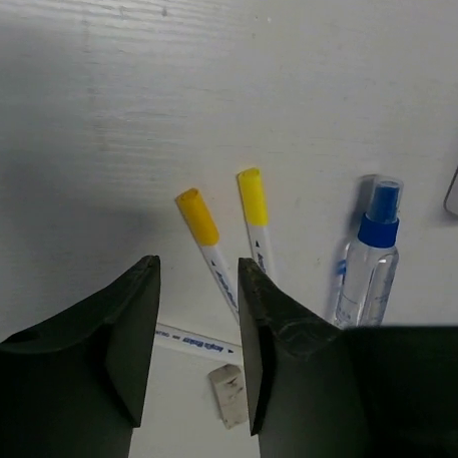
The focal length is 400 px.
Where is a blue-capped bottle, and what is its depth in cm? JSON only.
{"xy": [372, 255], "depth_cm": 24.9}
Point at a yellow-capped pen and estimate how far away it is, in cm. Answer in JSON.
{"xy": [250, 179], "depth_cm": 21.0}
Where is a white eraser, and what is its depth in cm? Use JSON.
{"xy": [226, 378], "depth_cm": 26.6}
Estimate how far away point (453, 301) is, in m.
0.362
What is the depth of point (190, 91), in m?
0.180
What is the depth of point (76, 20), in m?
0.151
